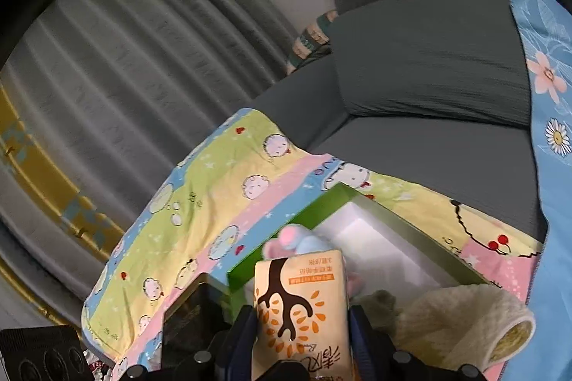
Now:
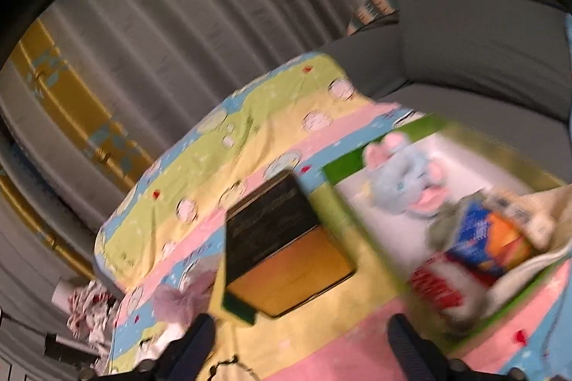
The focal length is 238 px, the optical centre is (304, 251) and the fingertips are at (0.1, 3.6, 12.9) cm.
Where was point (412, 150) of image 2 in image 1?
[312, 238]
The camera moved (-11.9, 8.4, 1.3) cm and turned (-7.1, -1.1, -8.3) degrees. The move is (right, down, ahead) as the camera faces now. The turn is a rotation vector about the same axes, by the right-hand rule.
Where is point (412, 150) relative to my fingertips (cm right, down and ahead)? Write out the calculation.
Match in image 1: (312, 238)
Lens distortion: too large to triangulate
Depth by eye ≈ 24.5 cm
Right of the camera ≈ 13.0 cm
Down from the camera ≈ -12.2 cm
Offset = (right, down, depth) − fingertips = (13.0, -12.2, 24.5) − (0.1, 3.6, 12.9) = (12.9, -15.8, 11.6) cm
Would closing now pinch that exact spot? no
